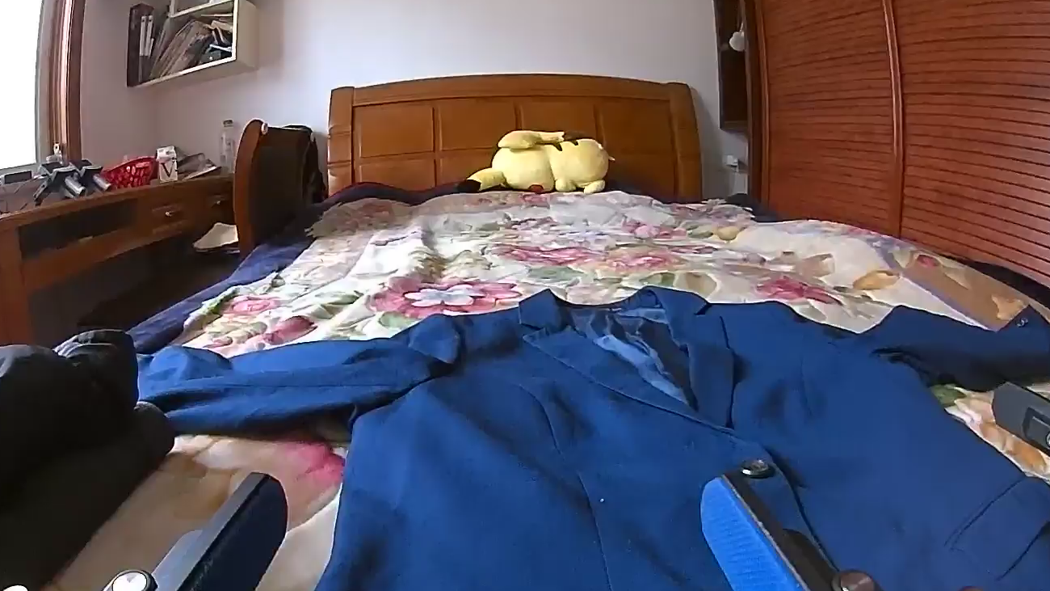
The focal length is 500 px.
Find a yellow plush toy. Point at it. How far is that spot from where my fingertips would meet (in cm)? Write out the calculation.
Where the fingertips would meet: at (491, 471), depth: about 13.1 cm
Yellow plush toy: at (529, 160), depth: about 151.4 cm
Forward = object depth - fingertip depth = 151.4 - 13.1 = 138.3 cm
Right of the fingertips: about 11.7 cm
Down from the fingertips: about -60.7 cm
Distance = sqrt(forward^2 + right^2 + down^2) = sqrt(138.3^2 + 11.7^2 + (-60.7)^2) = 151.5 cm
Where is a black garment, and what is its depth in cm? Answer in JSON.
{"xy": [81, 390], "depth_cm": 22.5}
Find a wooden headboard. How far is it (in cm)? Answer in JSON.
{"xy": [430, 131], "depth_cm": 169.8}
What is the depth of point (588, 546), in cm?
21.6
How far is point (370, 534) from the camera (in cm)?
22.8
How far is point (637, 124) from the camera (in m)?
1.72
